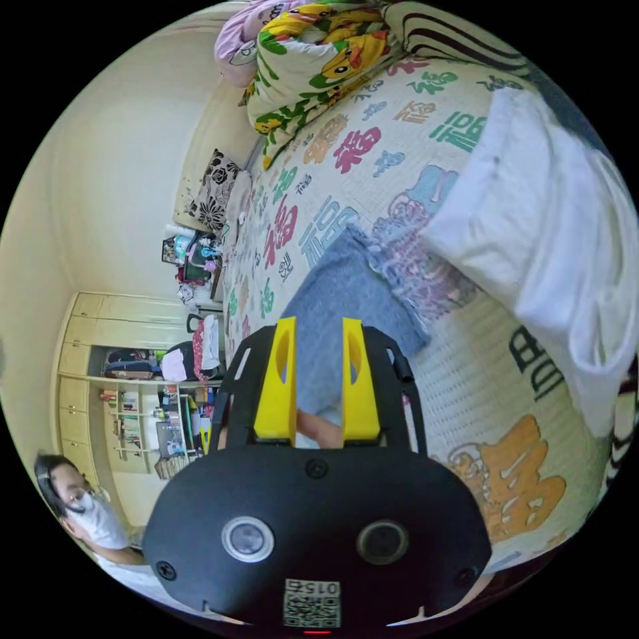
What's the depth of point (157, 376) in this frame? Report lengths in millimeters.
Somewhere near 2313 millimeters.
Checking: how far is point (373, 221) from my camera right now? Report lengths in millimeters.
Around 263 millimeters.
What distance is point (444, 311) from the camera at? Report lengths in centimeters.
Approximately 17.8 centimeters.
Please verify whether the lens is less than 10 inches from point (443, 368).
yep
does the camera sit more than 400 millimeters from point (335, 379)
nope
